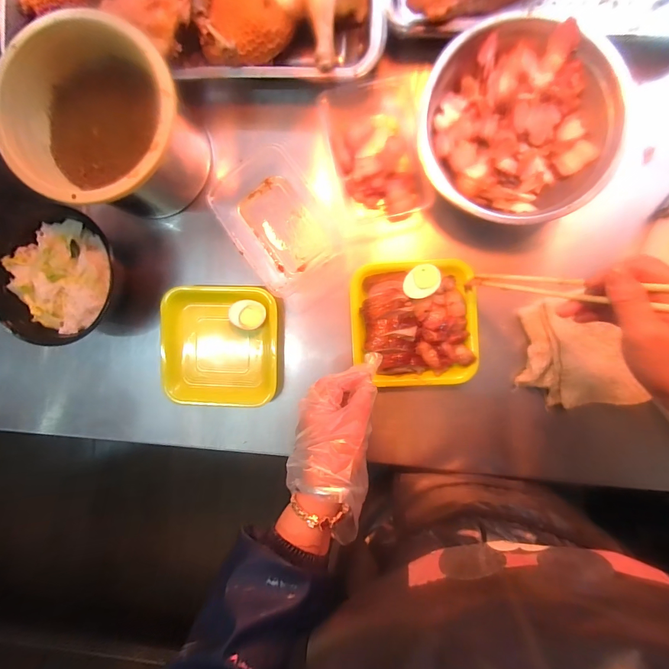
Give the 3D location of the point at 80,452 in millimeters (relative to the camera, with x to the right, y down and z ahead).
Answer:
(-1049, 488, 1581)

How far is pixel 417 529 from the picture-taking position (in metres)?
0.312

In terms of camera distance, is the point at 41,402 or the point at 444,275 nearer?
the point at 444,275

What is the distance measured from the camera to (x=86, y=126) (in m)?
0.432

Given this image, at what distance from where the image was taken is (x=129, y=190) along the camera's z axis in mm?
386

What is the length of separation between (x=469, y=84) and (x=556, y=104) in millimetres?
104

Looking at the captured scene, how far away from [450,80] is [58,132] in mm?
458

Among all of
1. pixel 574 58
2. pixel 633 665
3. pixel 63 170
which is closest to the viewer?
pixel 633 665

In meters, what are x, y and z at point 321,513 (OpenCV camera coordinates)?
(-0.009, 0.152, 0.314)

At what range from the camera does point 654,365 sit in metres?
0.238

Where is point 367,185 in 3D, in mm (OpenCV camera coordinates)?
(43, -189, 448)

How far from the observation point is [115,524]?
177.8 centimetres

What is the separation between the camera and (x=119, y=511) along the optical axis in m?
1.746

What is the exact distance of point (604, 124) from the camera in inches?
15.02

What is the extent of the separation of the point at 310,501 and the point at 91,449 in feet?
5.406

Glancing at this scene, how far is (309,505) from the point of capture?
0.318 m

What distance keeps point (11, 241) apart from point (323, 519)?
0.525m

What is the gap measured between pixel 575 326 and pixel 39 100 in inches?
25.95

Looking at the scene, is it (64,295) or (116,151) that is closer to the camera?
(116,151)

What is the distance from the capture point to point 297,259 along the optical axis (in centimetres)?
48.2

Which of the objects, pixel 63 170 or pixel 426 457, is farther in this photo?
pixel 426 457

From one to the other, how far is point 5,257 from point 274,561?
1.645ft

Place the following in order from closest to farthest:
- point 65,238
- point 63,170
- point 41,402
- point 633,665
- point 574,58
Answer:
1. point 633,665
2. point 574,58
3. point 63,170
4. point 65,238
5. point 41,402
